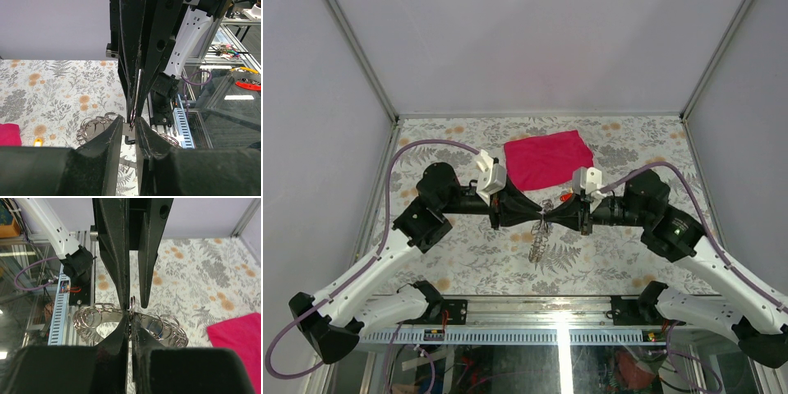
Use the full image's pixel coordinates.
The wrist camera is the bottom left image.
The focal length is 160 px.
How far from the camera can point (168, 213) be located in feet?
0.413

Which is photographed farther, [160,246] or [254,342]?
[160,246]

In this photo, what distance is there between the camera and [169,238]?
76.7 centimetres

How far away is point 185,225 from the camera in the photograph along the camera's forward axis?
2.553ft

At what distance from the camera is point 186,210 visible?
71.3 centimetres

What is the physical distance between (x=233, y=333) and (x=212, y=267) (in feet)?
0.966

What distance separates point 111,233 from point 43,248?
691mm

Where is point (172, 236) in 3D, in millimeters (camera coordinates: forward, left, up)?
(793, -201, 303)

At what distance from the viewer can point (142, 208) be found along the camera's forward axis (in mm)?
146

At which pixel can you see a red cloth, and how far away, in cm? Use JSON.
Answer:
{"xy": [237, 333], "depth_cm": 49.5}

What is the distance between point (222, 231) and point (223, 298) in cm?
45.3

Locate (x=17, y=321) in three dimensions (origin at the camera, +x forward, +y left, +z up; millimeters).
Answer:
(491, 356, -72)

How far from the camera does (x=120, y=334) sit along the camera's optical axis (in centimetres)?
9.5

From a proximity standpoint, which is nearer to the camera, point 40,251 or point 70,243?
point 70,243

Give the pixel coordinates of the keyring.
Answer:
(132,301)

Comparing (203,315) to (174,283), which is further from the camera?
(174,283)

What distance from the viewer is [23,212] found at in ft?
2.091

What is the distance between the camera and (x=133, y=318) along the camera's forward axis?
13.3 cm

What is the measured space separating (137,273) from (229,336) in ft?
1.226
